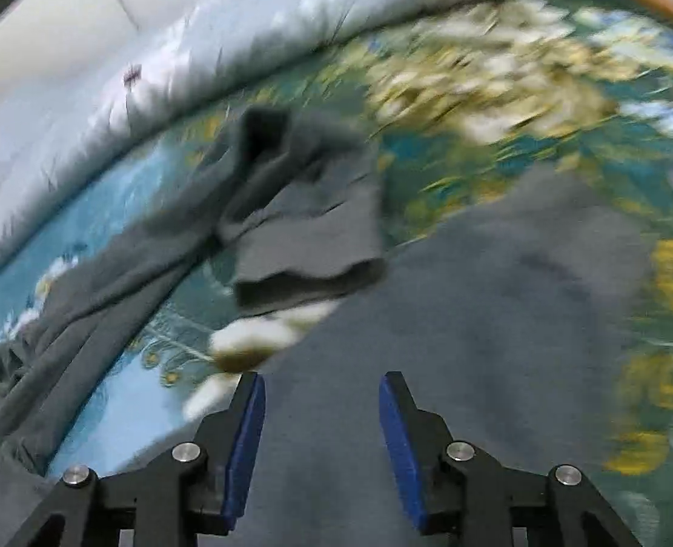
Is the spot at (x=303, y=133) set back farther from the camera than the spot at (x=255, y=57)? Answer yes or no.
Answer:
no
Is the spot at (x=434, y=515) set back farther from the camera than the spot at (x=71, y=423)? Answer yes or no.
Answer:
no
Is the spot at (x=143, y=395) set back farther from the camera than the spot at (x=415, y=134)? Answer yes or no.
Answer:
no
